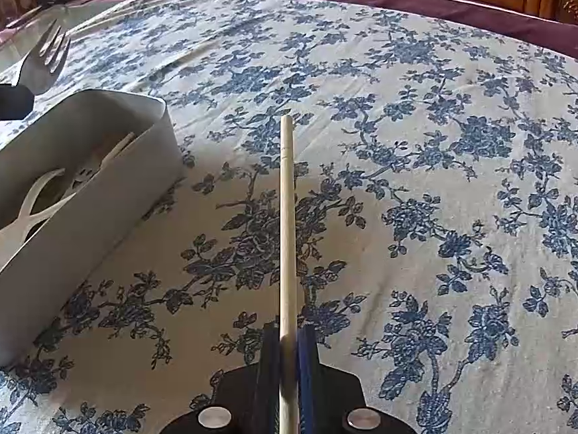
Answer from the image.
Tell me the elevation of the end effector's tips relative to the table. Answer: Approximately 6.5 centimeters
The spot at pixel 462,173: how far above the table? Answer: Approximately 0.0 centimeters
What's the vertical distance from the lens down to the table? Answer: Approximately 18.6 centimeters
